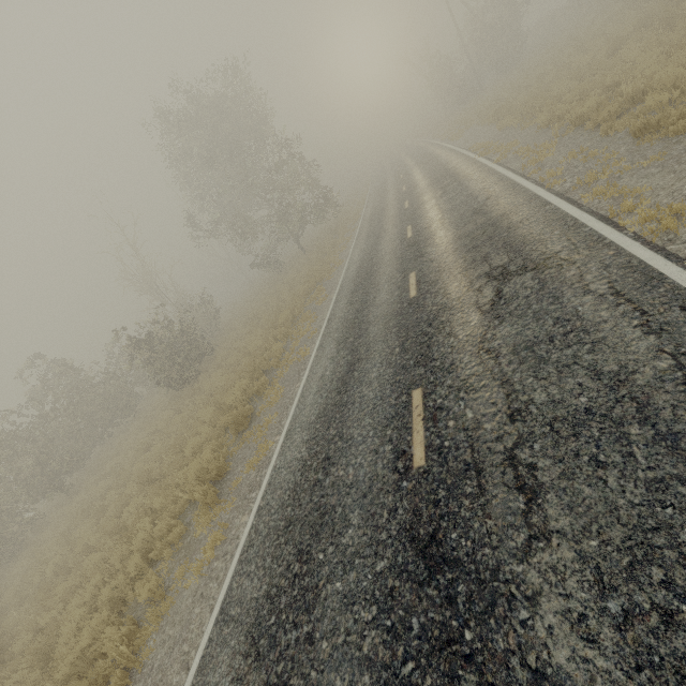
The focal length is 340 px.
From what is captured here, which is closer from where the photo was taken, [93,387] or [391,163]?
[93,387]

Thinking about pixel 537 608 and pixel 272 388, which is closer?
pixel 537 608

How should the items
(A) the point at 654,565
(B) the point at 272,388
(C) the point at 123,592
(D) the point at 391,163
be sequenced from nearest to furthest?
(A) the point at 654,565 → (C) the point at 123,592 → (B) the point at 272,388 → (D) the point at 391,163

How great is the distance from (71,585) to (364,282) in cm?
1221

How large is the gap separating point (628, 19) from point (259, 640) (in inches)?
1011

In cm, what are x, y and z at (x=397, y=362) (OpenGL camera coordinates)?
(106, -39, -675)

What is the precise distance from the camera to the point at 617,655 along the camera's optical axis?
7.43 feet

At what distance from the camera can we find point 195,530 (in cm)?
767

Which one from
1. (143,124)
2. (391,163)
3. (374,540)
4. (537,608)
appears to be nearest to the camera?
(537,608)

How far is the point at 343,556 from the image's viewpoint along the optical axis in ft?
13.9

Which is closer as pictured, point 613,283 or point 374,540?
point 374,540

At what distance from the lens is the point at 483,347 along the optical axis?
541cm

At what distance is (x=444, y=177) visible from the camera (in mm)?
16500

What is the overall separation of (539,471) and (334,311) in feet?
30.9

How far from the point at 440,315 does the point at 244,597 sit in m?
5.79

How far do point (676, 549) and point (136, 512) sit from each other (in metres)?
11.2

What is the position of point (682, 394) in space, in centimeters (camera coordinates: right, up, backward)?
(316, -48, -319)

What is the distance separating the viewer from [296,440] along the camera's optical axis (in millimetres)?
7273

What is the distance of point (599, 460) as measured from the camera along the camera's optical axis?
320 cm

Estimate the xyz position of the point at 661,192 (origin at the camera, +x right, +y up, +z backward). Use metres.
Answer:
(5.41, 2.55, -5.82)

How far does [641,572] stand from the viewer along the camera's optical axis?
2486mm

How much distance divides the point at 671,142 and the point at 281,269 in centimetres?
2852
